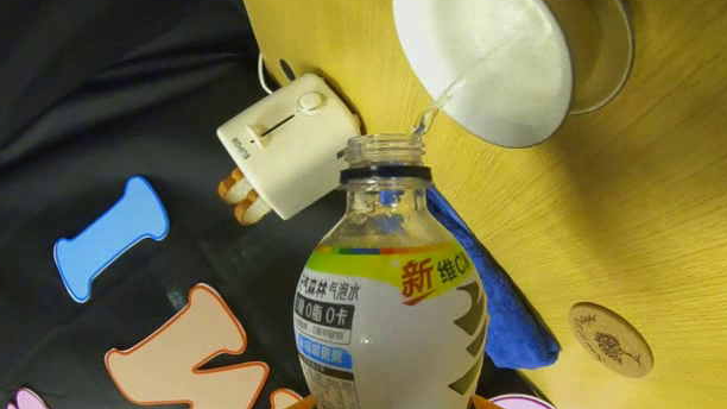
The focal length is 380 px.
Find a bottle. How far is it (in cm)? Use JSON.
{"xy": [391, 306], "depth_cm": 9.0}
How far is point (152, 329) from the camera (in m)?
0.52
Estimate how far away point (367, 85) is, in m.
0.33
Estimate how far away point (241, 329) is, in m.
0.55
